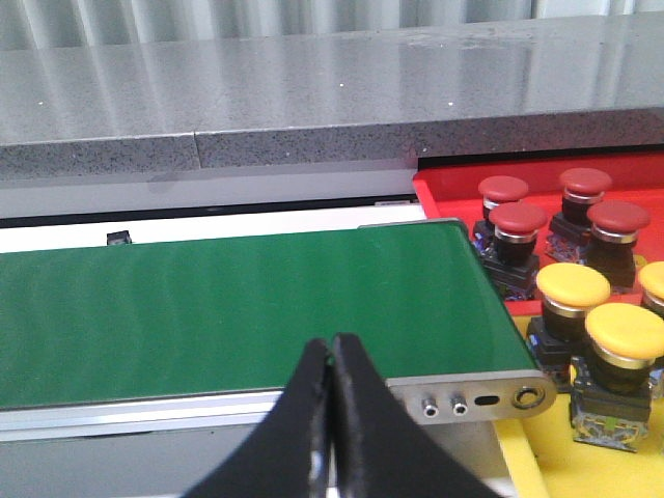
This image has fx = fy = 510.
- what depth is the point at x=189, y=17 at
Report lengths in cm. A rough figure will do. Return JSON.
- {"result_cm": 107}
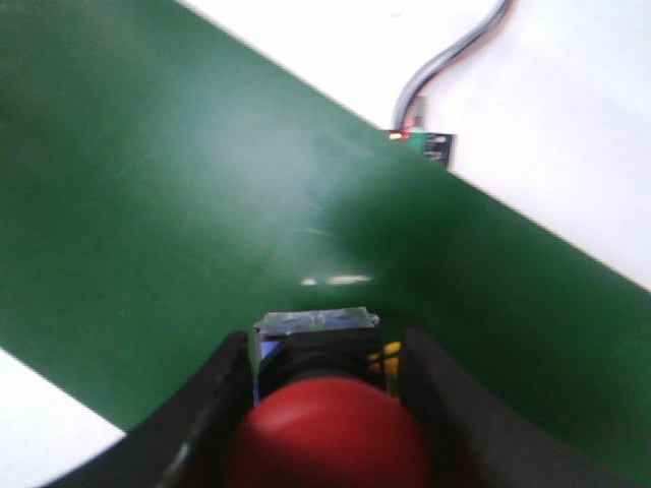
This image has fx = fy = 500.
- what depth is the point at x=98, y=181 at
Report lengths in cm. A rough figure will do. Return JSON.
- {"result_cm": 20}
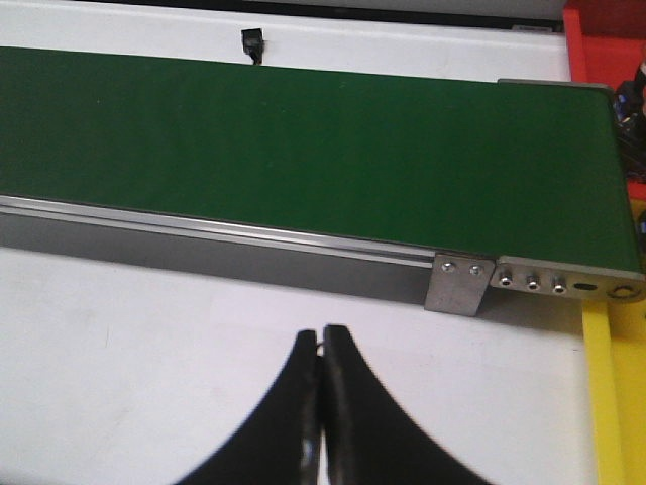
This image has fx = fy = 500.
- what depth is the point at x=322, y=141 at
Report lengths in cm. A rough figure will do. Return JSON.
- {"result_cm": 34}
